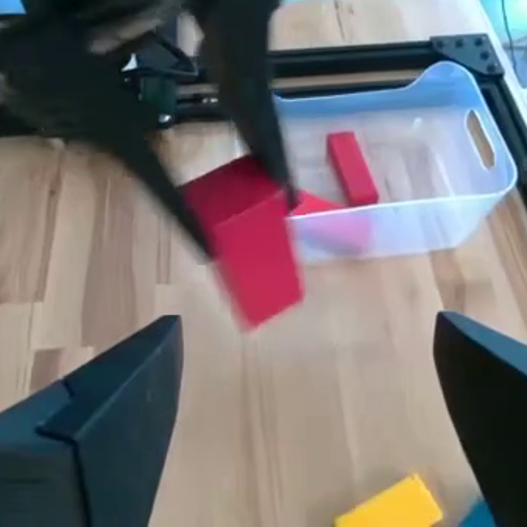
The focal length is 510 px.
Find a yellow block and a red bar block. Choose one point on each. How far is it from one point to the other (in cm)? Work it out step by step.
Yellow block: pixel (403, 505), depth: about 31.0 cm
Red bar block: pixel (236, 200), depth: about 17.3 cm
Gap across the image: about 19.9 cm
Depth gap = 31.0 - 17.3 = 13.7 cm
Distance = sqrt(gap across the image^2 + depth gap^2) = sqrt(19.9^2 + 13.7^2) = 24.2 cm
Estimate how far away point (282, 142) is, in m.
0.176
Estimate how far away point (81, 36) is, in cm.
15.1
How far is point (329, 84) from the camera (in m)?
0.497
